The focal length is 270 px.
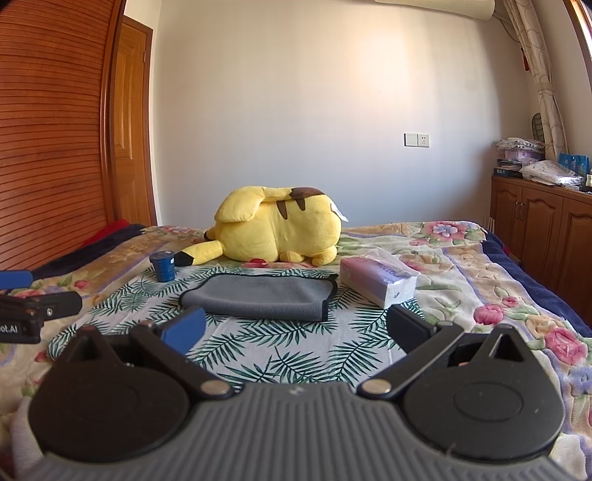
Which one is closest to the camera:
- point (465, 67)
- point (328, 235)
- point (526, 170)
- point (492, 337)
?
point (492, 337)

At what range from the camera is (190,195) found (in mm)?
1874

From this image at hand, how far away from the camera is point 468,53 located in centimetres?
126.3

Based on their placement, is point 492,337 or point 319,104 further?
point 319,104

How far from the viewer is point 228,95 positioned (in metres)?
1.62

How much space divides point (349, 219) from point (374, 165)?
1.280 feet

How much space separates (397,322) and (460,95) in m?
1.92

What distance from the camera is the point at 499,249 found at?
76.4cm

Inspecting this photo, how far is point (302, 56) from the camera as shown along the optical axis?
1.49 meters

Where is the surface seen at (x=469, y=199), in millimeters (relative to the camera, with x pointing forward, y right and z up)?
(1561, 1152, 288)

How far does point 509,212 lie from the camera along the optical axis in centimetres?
129.3

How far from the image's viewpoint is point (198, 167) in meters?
1.80

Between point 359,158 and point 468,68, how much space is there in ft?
3.50

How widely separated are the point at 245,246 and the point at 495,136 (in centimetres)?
177.7

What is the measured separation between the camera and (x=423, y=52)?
134.1 cm

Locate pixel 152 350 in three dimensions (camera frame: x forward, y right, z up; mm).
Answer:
(68, -42, -32)

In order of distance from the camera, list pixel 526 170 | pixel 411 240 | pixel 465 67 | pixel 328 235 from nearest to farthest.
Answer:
pixel 328 235, pixel 411 240, pixel 526 170, pixel 465 67

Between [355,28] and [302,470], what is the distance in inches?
79.01

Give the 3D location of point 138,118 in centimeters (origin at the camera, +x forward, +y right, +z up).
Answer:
(159.6, -115.0, 89.3)

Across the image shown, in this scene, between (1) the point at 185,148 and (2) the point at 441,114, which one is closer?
(2) the point at 441,114

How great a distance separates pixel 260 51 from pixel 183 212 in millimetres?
1281

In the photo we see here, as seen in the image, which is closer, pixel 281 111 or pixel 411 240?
pixel 411 240

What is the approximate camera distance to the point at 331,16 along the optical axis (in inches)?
53.66
